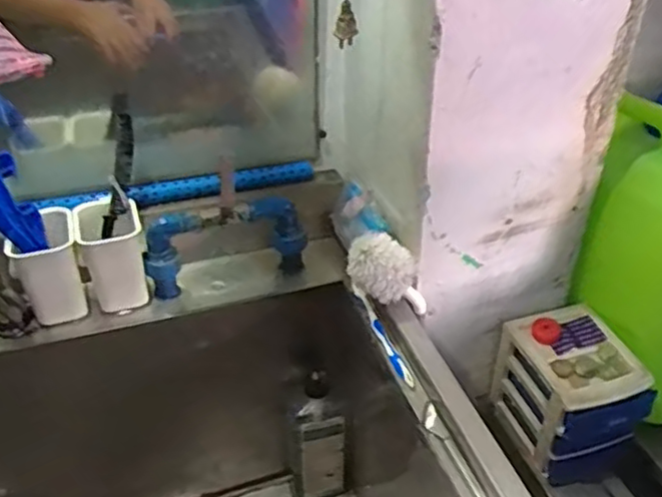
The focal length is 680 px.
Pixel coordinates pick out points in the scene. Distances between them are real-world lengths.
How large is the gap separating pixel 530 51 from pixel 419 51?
0.383ft

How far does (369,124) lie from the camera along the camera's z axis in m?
0.89

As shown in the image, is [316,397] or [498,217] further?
[316,397]

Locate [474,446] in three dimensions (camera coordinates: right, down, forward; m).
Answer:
(0.141, 0.194, 0.659)

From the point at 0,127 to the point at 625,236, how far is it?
2.667 feet

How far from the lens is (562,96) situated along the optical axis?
0.74 metres

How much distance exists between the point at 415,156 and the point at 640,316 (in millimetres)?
368

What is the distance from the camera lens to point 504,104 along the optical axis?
2.381 ft

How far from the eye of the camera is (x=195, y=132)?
957 millimetres

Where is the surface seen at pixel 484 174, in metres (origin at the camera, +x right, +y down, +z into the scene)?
(0.177, -0.085, 0.776)

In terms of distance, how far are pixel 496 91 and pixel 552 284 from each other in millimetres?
334

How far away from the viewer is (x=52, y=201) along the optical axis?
0.89m

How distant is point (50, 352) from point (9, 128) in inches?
12.21

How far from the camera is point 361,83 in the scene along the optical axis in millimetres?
879

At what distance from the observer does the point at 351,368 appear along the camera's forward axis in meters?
0.94

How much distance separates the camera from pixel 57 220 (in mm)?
837

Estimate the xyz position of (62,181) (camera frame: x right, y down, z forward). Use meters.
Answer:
(-0.367, -0.091, 0.968)

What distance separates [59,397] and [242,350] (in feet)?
0.77

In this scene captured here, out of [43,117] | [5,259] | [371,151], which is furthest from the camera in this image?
[43,117]

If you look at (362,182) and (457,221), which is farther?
(362,182)

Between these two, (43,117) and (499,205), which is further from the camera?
(43,117)

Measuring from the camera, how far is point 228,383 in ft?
3.20

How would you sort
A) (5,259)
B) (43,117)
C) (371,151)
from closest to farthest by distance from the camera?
(5,259) < (371,151) < (43,117)
